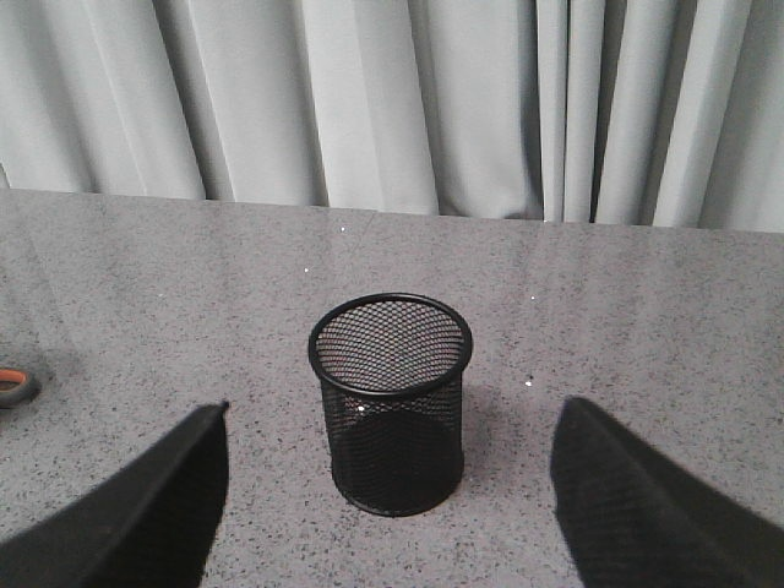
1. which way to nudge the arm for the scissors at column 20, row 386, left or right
left
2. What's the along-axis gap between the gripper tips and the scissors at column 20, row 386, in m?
0.286 m
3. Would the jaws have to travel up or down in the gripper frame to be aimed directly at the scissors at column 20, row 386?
down
